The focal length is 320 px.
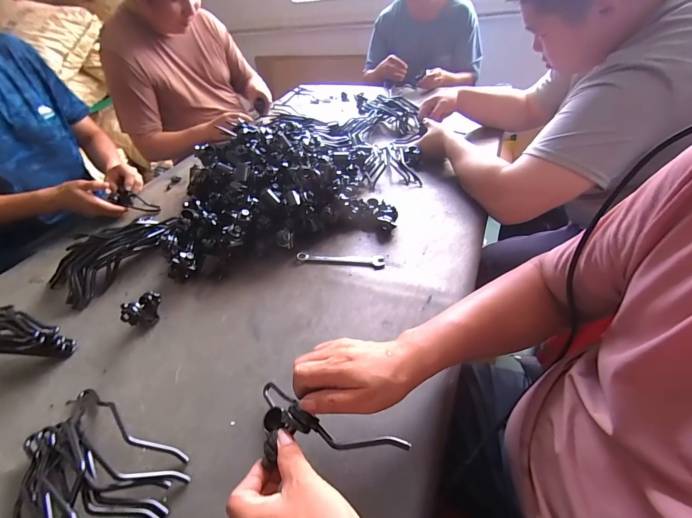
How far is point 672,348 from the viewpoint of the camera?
0.222 metres

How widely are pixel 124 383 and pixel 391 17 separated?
5.989ft

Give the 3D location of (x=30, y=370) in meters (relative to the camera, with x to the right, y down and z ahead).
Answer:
(-0.488, 0.173, 0.500)

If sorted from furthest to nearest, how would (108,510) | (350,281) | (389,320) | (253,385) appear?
(350,281) > (389,320) > (253,385) > (108,510)

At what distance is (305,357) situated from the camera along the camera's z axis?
1.136ft

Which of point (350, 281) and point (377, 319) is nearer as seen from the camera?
point (377, 319)

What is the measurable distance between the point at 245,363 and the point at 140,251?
382 millimetres

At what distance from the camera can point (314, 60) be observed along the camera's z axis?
253.9 centimetres

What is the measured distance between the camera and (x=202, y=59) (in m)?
1.164

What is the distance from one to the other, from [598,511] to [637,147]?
554 mm

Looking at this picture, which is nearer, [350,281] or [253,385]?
[253,385]

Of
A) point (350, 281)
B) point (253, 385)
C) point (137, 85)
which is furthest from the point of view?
point (137, 85)

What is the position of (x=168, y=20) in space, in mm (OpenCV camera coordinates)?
(-550, -737, 997)

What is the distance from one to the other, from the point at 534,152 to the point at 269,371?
60.0 cm

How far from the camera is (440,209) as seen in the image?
0.709m

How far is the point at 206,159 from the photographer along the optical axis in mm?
799

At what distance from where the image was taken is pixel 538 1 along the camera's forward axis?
58.8 centimetres

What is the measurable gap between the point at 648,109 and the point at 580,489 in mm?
567

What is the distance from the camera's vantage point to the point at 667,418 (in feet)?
0.750

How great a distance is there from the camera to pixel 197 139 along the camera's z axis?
1154 millimetres

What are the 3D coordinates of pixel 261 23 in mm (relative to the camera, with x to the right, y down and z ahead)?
(-621, -1728, 2365)

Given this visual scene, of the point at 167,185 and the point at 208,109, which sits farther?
the point at 208,109

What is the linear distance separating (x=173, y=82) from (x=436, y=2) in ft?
4.165
